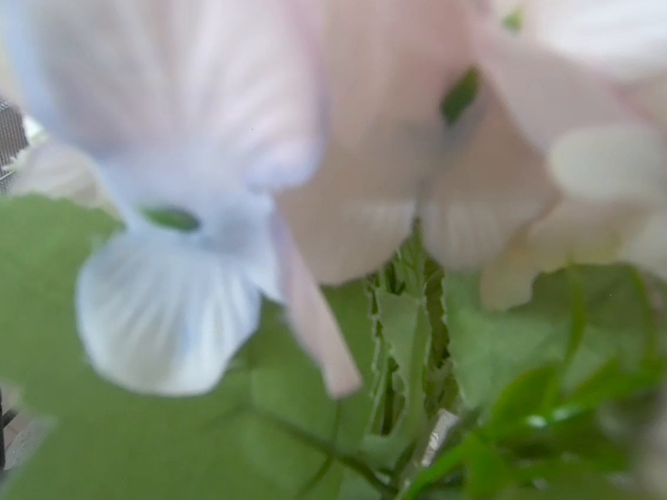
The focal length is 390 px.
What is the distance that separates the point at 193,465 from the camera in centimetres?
5.8

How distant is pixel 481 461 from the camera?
7.0 cm

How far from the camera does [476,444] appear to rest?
0.236ft

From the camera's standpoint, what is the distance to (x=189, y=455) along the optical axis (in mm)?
58

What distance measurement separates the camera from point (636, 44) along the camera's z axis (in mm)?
45
